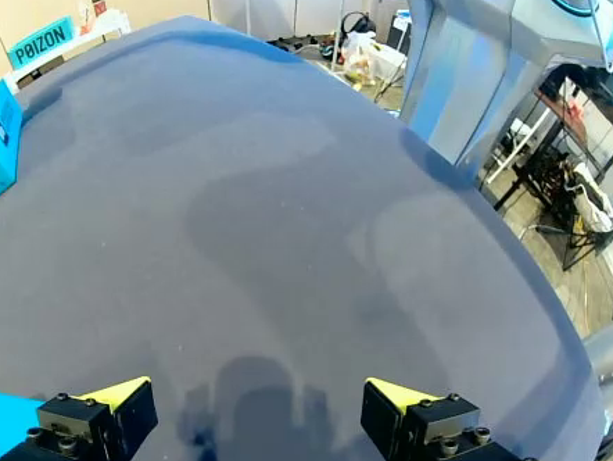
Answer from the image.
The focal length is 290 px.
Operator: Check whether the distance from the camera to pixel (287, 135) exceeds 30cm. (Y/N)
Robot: Y
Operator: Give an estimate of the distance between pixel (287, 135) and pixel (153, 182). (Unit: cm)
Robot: Around 20.3cm.
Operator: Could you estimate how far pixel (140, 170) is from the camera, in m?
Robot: Roughly 0.357m.
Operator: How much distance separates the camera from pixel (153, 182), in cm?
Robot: Roughly 34.6cm.
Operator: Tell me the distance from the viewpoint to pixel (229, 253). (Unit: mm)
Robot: The camera is 301mm from pixel (229, 253).
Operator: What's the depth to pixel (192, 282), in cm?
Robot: Roughly 27.7cm from the viewpoint.
